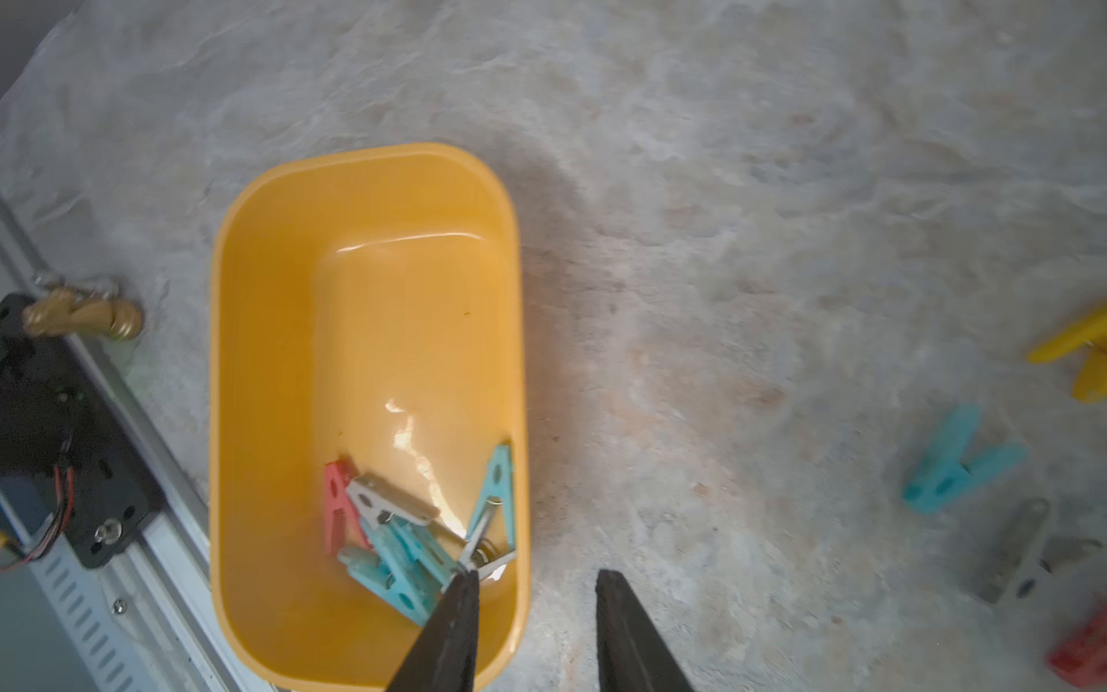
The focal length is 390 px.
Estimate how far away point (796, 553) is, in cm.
21.6
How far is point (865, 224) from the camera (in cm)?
22.0
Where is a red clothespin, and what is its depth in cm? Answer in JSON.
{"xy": [340, 512], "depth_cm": 25.2}
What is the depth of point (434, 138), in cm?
26.8
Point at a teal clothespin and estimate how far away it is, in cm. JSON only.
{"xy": [943, 479], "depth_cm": 19.9}
